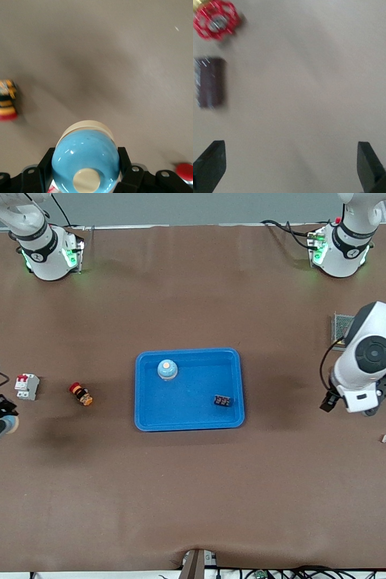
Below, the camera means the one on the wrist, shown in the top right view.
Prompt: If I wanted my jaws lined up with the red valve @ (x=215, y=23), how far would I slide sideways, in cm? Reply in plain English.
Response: Lining my fingers up with the red valve @ (x=215, y=23) takes a sideways move of 8.8 centimeters to the left.

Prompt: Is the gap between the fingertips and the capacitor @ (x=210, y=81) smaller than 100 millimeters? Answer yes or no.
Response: No

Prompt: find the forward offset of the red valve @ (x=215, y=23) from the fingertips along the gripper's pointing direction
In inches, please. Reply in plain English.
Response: The forward offset of the red valve @ (x=215, y=23) from the gripper's fingertips along the gripper's pointing direction is 3.4 inches.

